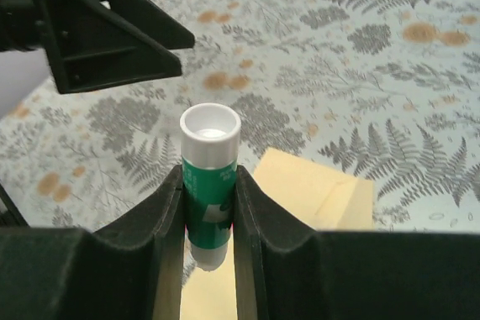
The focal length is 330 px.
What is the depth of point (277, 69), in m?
0.486
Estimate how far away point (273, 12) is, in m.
0.570
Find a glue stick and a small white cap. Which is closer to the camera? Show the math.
Glue stick: at (210, 126), depth ≈ 11.0 cm
Small white cap: at (208, 259), depth ≈ 14.1 cm
Compare the depths: 11.0 < 14.1
Answer: glue stick
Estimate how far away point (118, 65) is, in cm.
23.1
